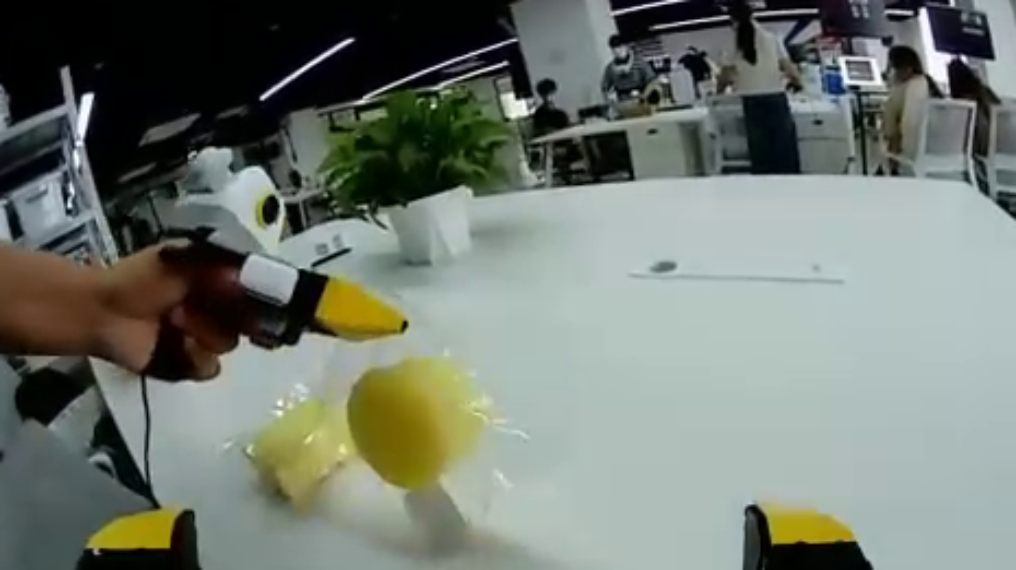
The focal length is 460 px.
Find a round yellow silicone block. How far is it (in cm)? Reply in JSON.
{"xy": [416, 418], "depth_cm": 24.2}
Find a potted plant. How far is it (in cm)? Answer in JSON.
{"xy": [411, 167], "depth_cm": 75.4}
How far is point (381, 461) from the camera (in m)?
0.255
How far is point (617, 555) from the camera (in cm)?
23.3
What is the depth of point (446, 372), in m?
0.255
